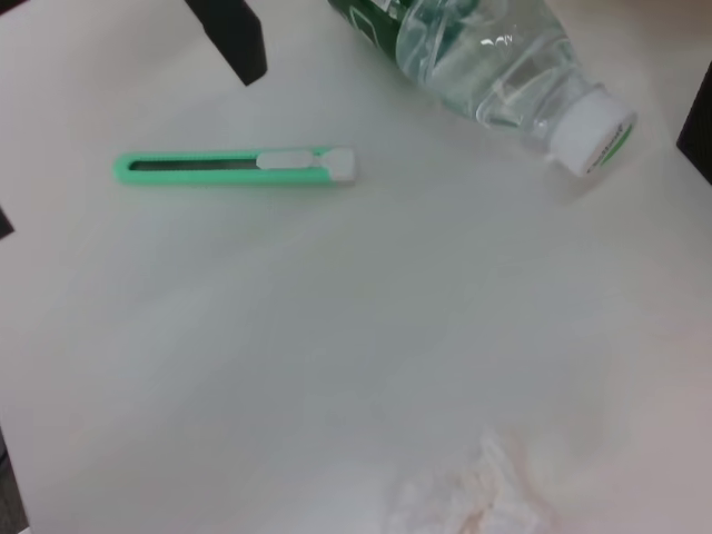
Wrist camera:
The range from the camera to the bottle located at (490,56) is 27.4 centimeters.
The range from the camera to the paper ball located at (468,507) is 25.7 centimeters.
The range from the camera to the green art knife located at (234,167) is 32.8 centimeters.
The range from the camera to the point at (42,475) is 29.8 centimeters.
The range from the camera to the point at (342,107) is 33.5 centimeters.
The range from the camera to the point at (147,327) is 31.3 centimeters.
